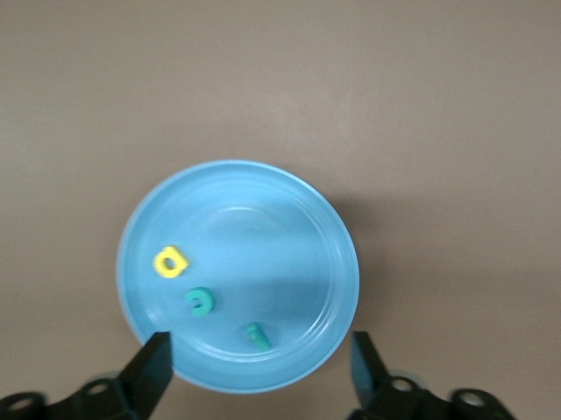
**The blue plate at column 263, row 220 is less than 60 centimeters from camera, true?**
Yep

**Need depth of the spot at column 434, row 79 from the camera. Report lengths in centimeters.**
Estimated at 26.7 centimeters.

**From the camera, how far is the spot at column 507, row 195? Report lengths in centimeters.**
Depth: 27.8 centimeters.

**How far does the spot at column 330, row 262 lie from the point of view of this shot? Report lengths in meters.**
Looks like 0.282 meters.

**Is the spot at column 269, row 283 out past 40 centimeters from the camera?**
Nope

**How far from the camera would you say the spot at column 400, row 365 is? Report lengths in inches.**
Depth: 12.0 inches.

